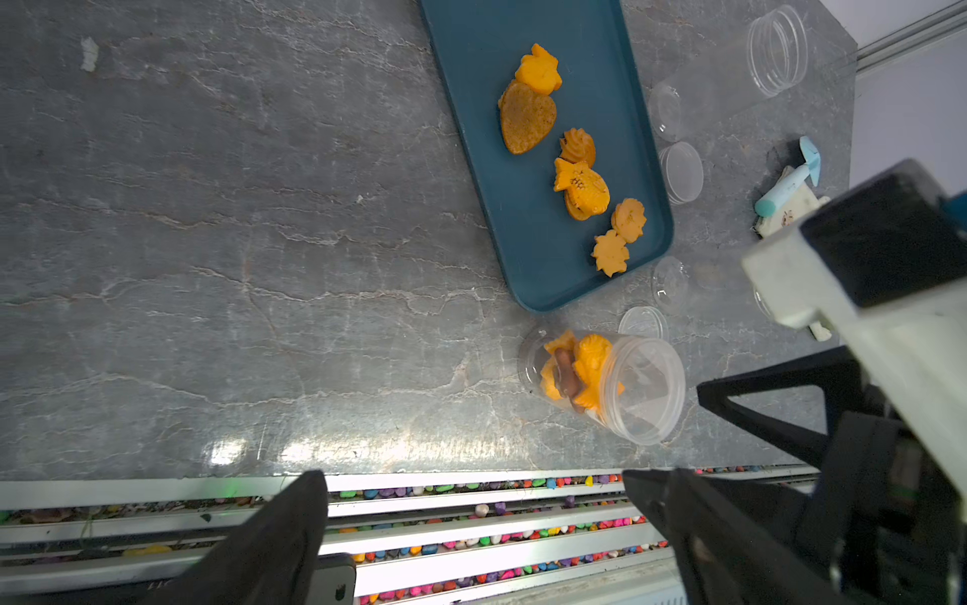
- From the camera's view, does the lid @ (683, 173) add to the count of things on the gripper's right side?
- Yes
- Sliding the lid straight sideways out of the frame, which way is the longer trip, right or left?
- Left
